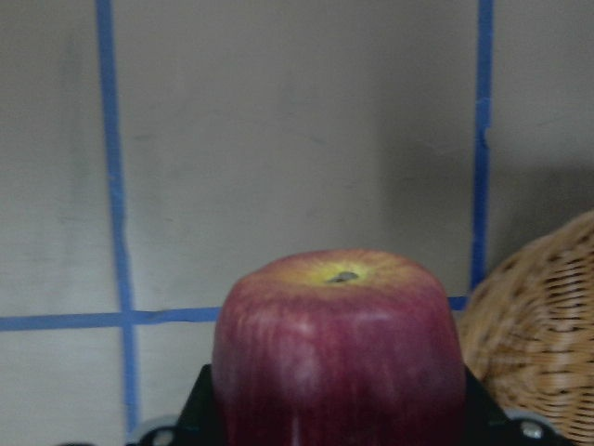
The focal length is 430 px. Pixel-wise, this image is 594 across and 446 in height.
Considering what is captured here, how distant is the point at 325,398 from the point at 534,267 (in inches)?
6.28

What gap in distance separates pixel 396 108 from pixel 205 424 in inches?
8.71

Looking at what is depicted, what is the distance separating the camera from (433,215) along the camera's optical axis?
28.7cm

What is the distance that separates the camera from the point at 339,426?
105 mm

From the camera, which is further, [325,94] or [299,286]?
[325,94]

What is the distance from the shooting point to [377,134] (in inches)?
10.96

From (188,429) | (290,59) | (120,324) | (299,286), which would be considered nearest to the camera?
(188,429)

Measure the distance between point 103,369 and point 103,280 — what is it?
6.3 cm

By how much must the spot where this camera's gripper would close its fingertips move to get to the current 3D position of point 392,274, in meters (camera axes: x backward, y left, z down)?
(-0.007, -0.024, -0.038)

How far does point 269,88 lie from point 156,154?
3.28 inches

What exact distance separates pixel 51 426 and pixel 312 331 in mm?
281

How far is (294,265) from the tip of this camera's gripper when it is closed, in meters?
0.044

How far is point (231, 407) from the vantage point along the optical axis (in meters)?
0.121

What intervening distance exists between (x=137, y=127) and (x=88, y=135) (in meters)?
0.031

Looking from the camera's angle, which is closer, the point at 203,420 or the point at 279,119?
the point at 203,420

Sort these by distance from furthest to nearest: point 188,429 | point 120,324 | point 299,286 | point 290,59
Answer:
point 120,324
point 290,59
point 299,286
point 188,429

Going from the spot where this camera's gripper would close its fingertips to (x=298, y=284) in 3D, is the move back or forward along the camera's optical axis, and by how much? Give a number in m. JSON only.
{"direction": "back", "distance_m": 0.023}

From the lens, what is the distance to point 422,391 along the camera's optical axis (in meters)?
0.113

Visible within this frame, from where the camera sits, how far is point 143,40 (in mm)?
265

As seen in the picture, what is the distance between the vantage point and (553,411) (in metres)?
0.295

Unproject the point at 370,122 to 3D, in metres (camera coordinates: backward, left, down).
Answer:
(-0.277, -0.046, -0.065)

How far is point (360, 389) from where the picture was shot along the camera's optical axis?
4.18 inches

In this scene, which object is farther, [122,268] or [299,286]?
[122,268]

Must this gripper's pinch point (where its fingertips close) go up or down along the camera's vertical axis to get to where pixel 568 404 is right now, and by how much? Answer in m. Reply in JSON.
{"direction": "down", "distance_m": 0.067}

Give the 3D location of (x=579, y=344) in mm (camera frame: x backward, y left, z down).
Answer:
(-289, -189, 82)

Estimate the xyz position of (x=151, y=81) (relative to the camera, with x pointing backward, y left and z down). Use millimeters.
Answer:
(-269, 92, -88)

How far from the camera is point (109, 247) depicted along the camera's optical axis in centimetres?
28.3
